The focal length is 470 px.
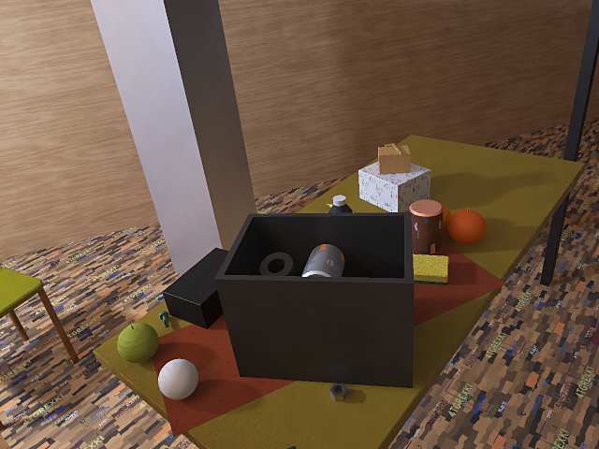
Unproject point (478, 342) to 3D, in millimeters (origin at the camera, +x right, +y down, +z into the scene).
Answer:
(765, 506, 2016)

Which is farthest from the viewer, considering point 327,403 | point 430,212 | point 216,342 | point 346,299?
point 430,212

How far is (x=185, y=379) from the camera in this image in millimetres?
784

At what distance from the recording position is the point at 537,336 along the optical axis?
79.13 inches

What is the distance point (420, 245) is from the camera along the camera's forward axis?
3.529ft

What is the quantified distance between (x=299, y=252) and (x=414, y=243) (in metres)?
0.318

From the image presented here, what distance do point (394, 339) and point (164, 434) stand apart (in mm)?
1410

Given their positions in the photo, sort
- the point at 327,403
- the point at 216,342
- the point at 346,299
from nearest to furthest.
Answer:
the point at 346,299
the point at 327,403
the point at 216,342

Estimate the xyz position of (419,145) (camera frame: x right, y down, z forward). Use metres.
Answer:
(0.417, -0.274, 1.635)

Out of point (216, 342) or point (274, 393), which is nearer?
point (274, 393)

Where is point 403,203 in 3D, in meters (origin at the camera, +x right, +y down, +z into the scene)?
(0.276, -0.056, 1.247)

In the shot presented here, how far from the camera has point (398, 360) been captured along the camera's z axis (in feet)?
2.468

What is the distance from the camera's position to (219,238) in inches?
87.16

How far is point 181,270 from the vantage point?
2.664 m

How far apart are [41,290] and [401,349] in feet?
5.724

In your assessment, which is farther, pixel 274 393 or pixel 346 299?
pixel 274 393

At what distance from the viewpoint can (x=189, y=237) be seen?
240.5cm

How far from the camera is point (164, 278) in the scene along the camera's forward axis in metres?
2.686

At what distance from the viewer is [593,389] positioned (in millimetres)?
1760

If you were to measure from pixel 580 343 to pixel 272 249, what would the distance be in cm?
165.5

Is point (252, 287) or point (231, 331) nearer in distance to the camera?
point (252, 287)

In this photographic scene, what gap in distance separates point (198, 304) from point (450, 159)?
3.180ft

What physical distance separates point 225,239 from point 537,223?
143.4 cm
